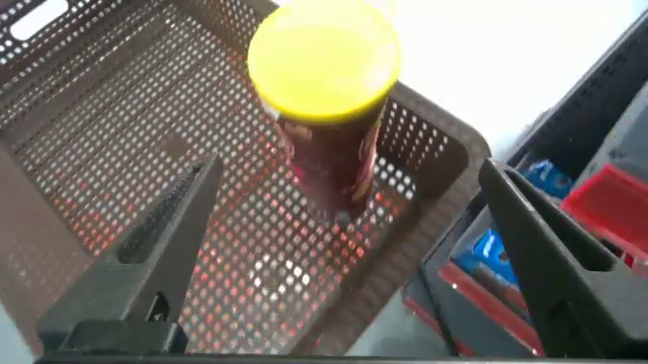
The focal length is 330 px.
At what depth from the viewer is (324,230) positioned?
31.6 cm

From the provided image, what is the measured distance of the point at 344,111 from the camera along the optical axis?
0.139 meters

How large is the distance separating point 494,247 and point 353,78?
1.381 ft

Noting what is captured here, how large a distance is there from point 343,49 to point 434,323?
833 millimetres

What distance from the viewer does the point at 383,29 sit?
0.148 meters

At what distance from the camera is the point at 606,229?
21.1 centimetres

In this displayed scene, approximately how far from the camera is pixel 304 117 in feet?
0.462

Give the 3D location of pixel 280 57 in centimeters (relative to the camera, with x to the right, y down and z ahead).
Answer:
(-1.9, -5.8, 14.7)

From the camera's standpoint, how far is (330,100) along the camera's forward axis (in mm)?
140

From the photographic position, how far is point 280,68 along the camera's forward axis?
14.5 centimetres

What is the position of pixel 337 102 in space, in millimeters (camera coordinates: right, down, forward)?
(6, -35, 140)

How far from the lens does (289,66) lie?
146mm

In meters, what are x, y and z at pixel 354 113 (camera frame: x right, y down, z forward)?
(0.013, -0.031, 0.140)

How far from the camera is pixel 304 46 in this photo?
148 mm
